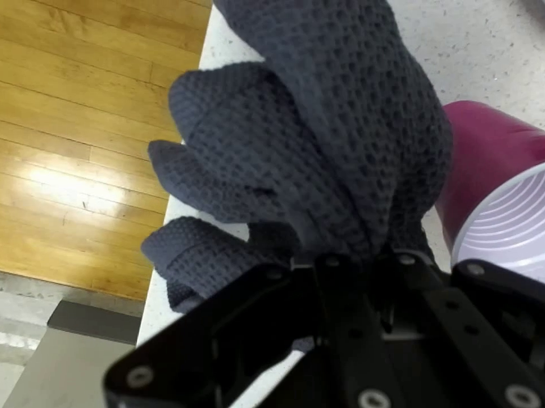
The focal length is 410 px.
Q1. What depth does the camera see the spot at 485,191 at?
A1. roughly 17.6cm

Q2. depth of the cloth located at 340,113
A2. roughly 12.4cm

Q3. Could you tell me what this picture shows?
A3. A black gripper holds a dark grey textured cloth over a speckled white countertop, with a cup lying beside it and a wooden floor below.

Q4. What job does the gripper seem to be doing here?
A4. Picking up or moving a cloth

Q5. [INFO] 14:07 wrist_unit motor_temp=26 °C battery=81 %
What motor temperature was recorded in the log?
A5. The log recorded a motor temperature of 26 °C.

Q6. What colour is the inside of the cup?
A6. The inside of the cup is a pale, whitish lavender.

